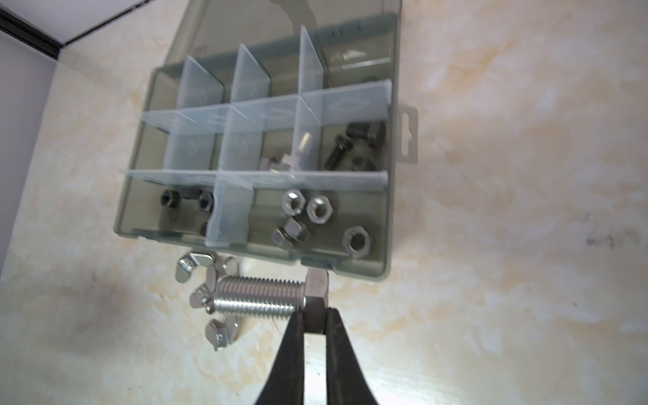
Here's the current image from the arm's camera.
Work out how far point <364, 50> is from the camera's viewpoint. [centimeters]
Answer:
I'd say 22.2 centimeters.
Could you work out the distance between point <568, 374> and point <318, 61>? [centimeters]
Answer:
Roughly 29.4 centimeters in a straight line.
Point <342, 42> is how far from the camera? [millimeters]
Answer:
Looks like 215 millimeters.
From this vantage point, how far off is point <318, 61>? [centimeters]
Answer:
22.7 centimeters or so.
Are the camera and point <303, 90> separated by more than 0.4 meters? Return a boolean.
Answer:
False
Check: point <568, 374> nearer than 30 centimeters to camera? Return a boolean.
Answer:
True
